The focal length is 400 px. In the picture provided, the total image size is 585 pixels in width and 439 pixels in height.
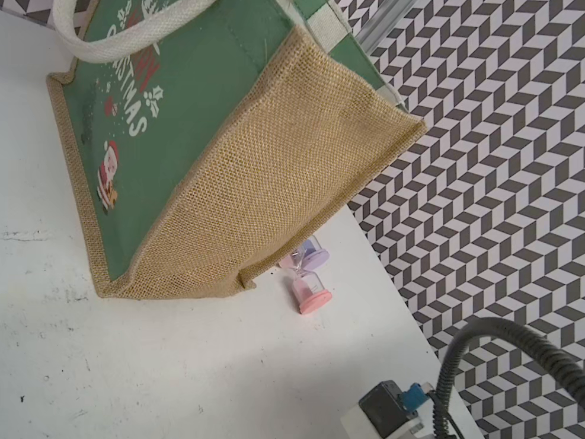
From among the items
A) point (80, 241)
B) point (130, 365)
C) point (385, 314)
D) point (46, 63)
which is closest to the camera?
point (130, 365)

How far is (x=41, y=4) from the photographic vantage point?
0.431 m

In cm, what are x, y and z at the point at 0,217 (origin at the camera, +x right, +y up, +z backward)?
(-22.2, 0.2, -26.7)

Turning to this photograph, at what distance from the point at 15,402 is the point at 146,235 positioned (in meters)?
0.130

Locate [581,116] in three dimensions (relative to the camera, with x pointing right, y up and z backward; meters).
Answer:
(0.399, 0.135, -0.660)

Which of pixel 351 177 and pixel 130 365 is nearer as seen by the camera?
pixel 130 365

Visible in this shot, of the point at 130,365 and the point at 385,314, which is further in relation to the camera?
the point at 385,314

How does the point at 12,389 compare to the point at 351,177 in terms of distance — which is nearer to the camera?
the point at 12,389

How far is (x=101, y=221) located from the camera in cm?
31.9

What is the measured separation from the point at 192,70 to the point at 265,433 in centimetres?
28.6

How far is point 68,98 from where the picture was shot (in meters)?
0.375

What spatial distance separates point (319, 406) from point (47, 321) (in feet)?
0.932

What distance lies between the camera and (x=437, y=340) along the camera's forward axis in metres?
0.757

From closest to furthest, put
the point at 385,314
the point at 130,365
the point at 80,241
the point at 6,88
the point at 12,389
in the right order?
the point at 12,389
the point at 130,365
the point at 80,241
the point at 6,88
the point at 385,314

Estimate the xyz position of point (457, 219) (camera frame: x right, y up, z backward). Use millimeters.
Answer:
(271, -2, -745)

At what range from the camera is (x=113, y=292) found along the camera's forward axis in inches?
11.67

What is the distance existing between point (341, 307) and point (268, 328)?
164 millimetres

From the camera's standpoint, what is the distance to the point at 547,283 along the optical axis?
2.216 ft

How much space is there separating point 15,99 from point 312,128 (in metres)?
0.285

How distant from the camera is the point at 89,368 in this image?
0.844 ft

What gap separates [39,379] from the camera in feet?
0.752

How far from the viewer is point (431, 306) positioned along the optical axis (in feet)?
2.502

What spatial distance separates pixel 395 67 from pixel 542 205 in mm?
331
